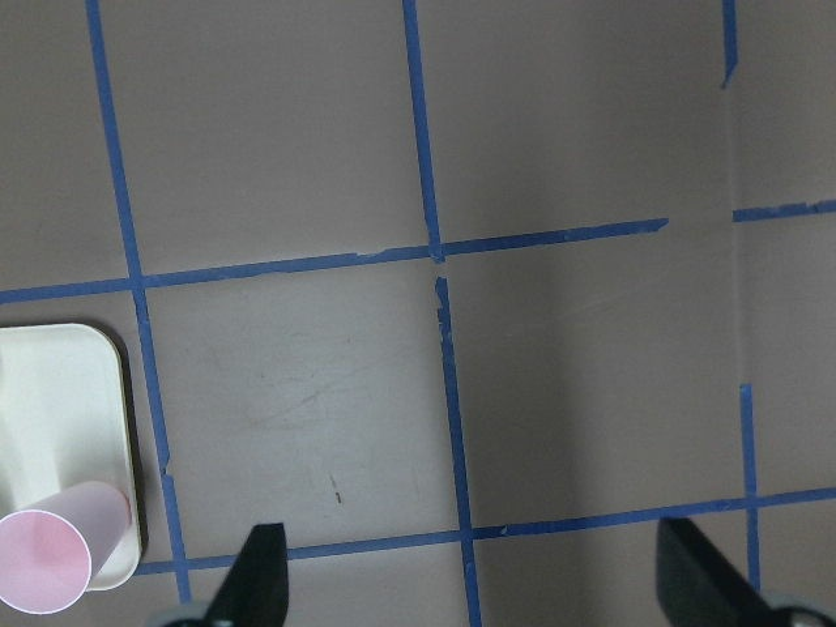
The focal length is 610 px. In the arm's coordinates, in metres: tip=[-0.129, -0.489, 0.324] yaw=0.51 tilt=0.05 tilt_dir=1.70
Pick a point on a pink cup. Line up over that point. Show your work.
Pink cup: pixel (46, 561)
Spot straight below the gripper: (432, 359)
Gap right in the picture ≈ -0.302 m
Gap up in the picture ≈ -0.144 m
Picture right, in the arm's axes = (cos(yaw), sin(yaw)) = (cos(0.51), sin(0.51)) = (0.873, 0.488)
Picture up, in the arm's axes = (-sin(yaw), cos(yaw)) = (-0.488, 0.873)
Move = gap right × picture right + gap up × picture up = -0.302 × (0.873, 0.488) + (-0.144) × (-0.488, 0.873) = (-0.193, -0.273) m
Target = tip + move = (-0.129, -0.489) + (-0.193, -0.273) = (-0.322, -0.762) m
Distance to move = √((-0.193)² + (-0.273)²) = 0.334 m
Lined up before moving (within 0.02 m)? 0.334 ≥ 0.02, so no
